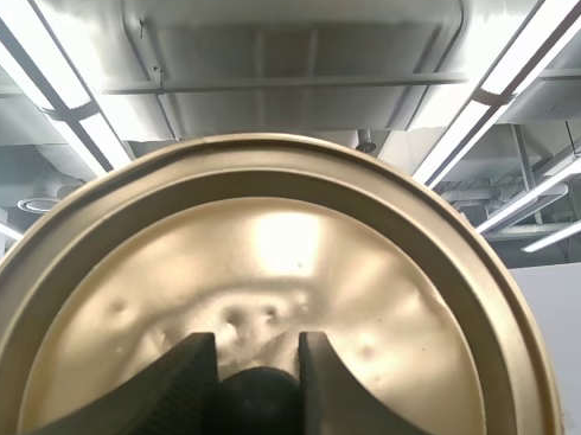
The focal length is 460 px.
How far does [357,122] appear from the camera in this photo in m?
1.955

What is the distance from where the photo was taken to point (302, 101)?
181.4 centimetres

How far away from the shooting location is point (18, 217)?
3029 millimetres

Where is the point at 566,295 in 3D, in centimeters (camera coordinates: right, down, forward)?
(31.6, 9.0, 51.0)

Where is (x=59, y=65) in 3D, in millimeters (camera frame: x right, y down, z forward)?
(-414, -273, 850)

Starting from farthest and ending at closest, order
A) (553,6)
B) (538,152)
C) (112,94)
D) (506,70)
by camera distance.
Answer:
(538,152) > (112,94) > (506,70) > (553,6)

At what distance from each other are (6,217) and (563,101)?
10.687ft

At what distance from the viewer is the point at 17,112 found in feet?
6.486

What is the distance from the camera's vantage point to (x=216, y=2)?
1425 mm

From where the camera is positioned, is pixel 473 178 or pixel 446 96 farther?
pixel 473 178

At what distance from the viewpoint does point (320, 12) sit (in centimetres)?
146.9

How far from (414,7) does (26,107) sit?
1.577m

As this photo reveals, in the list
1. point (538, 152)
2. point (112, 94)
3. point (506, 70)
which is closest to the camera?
point (506, 70)

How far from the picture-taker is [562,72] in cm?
195.4

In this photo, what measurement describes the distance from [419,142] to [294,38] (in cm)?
124.7

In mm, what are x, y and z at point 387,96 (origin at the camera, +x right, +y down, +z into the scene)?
(382, -476, 1826)

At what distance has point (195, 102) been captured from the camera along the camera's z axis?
1795mm

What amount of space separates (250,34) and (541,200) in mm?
2546

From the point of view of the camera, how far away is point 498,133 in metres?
3.006

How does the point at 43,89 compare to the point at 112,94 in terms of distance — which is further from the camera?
the point at 112,94

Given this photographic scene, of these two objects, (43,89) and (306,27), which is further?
(306,27)

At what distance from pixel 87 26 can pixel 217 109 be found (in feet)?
1.728

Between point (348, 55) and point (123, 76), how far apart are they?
0.791m
